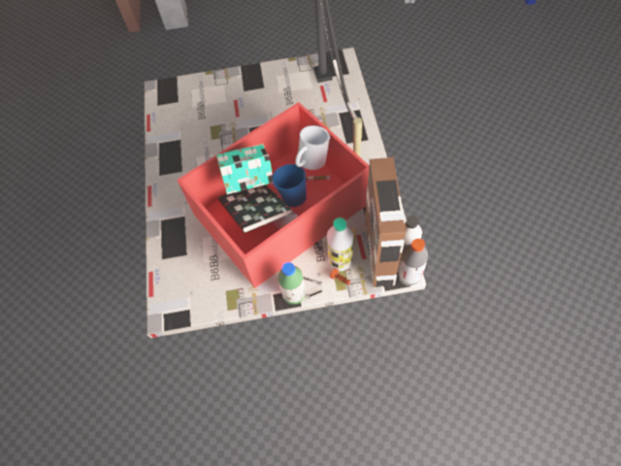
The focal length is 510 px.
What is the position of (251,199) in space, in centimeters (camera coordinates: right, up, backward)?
(-15.6, 8.9, -136.0)

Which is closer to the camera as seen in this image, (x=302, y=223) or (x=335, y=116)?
(x=302, y=223)

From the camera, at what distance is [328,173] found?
1500 mm

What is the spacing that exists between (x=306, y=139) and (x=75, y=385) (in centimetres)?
148.5

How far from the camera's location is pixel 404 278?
1292 millimetres

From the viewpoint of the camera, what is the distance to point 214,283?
135.0cm

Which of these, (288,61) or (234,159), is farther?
(288,61)

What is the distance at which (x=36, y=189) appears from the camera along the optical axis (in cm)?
259.9

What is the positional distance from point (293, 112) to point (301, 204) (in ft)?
0.855

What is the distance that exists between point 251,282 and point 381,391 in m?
0.970

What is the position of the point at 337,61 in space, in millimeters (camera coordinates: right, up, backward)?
(72, 464, -1385)

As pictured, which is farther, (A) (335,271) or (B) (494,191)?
(B) (494,191)

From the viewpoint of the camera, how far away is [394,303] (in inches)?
86.48

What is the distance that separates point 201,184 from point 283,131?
0.281 m

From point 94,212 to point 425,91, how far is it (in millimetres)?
1829

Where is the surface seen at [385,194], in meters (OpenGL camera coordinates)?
(0.164, 0.084, -1.118)

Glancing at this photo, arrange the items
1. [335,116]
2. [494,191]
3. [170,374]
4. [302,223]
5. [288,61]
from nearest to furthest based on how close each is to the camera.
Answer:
1. [302,223]
2. [335,116]
3. [288,61]
4. [170,374]
5. [494,191]

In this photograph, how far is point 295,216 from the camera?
1.370 metres

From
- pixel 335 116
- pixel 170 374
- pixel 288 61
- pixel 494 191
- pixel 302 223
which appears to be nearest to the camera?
pixel 302 223

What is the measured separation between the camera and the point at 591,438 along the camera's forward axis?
189.7 cm

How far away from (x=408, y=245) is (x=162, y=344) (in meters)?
1.352

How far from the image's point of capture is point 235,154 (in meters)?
1.300

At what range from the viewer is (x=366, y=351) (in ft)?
6.894
